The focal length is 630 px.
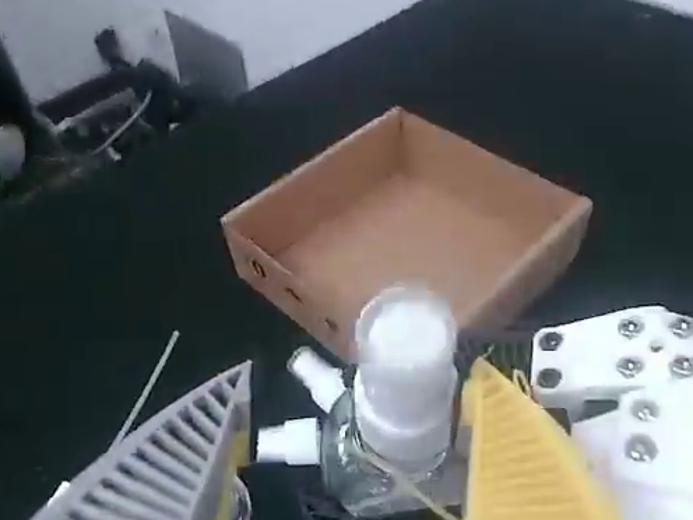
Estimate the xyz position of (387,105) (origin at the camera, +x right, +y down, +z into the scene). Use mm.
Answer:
(36, -135, 558)

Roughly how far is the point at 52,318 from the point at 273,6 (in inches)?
32.13

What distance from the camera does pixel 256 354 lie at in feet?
1.263

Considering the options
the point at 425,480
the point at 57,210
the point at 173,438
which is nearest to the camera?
the point at 173,438

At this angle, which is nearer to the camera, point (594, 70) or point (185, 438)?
point (185, 438)

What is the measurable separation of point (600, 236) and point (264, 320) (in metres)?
0.228

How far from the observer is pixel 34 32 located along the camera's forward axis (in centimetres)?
151.2

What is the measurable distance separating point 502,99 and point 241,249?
0.921ft

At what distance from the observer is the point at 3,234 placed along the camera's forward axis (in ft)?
1.583

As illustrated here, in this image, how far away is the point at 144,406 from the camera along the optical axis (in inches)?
14.46

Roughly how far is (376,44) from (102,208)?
30.8 centimetres

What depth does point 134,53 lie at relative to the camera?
160.7cm

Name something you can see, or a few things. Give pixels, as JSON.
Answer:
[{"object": "clear bottle", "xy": [359, 459]}]

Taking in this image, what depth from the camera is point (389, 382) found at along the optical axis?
0.142m

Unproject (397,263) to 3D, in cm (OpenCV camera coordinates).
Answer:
(3.5, 0.2, 43.1)

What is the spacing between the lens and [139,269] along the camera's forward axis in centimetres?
44.3

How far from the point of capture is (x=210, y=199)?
49.1cm

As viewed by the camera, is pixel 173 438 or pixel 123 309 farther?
pixel 123 309
